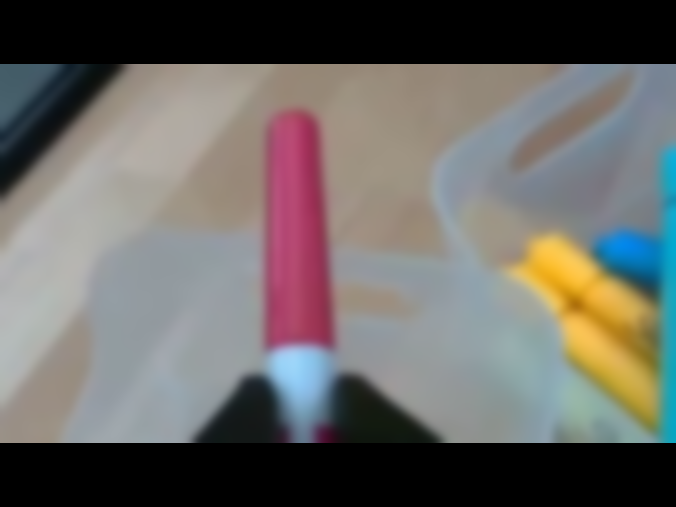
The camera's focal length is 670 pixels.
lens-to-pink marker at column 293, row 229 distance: 12cm
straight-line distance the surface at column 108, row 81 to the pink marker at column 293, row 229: 35cm
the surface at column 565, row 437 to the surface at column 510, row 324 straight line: 6cm
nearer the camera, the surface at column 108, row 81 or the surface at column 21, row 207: The surface at column 21, row 207
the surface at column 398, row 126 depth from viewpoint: 35cm
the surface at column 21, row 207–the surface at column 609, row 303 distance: 30cm
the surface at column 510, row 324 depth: 19cm
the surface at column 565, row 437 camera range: 23cm
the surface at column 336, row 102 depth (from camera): 37cm
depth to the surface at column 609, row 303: 25cm
